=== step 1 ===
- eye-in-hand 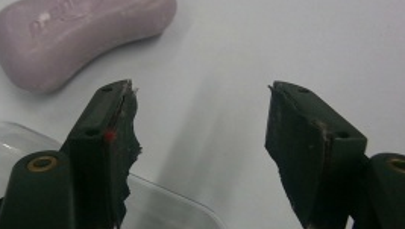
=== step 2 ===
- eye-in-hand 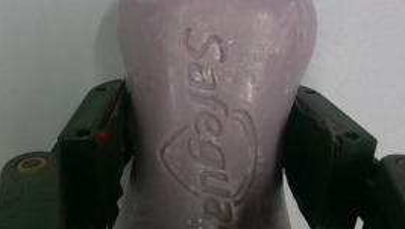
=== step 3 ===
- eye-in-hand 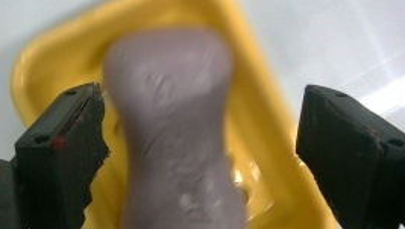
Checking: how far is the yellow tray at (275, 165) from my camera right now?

16.3cm

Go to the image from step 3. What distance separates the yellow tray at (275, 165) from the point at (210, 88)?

5.7cm

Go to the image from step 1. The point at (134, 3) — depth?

15.6cm

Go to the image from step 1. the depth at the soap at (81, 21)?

14.9cm

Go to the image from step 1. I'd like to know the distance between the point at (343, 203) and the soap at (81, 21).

13.0cm

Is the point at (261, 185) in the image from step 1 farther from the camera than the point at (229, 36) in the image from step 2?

yes

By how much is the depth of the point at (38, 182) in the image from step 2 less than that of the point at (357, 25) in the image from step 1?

13.8cm

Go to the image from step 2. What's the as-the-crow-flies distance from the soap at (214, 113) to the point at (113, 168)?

2.6cm

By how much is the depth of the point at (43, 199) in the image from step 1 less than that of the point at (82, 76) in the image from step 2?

4.3cm

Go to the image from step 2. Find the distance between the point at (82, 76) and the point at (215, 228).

6.2cm

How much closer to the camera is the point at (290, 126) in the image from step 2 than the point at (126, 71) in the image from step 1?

8.8cm

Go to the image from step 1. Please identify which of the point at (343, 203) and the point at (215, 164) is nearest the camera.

the point at (343, 203)

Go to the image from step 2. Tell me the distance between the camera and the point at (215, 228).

7.7cm

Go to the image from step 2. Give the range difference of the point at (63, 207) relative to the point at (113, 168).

-2.0cm

